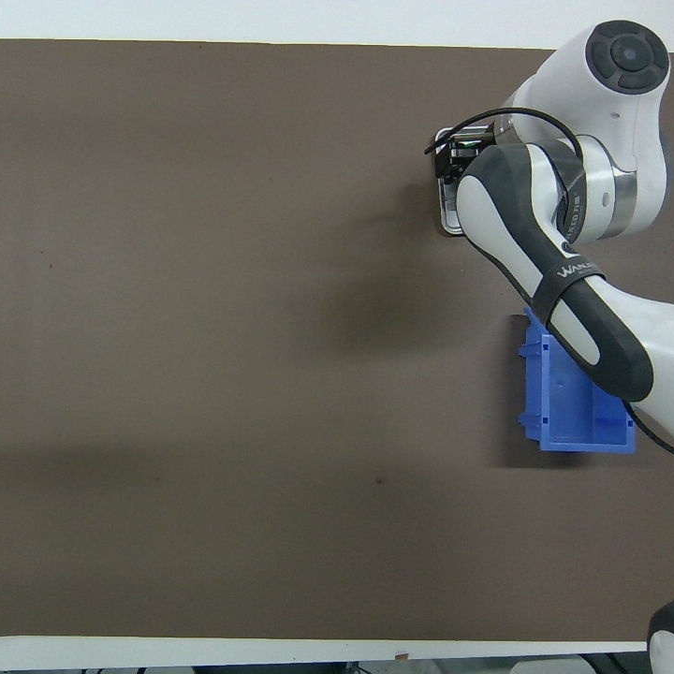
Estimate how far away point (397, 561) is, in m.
0.83
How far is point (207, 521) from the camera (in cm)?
83.5
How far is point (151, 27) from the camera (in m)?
0.89
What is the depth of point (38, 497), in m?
0.84
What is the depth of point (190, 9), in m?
0.89
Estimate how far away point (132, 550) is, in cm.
82.4
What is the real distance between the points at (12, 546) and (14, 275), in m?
0.35
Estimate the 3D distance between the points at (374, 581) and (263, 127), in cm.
62.1
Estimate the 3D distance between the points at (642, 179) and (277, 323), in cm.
44.8
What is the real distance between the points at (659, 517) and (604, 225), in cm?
48.8
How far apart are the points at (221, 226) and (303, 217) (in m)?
0.11
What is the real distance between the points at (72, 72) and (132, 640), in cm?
75.9
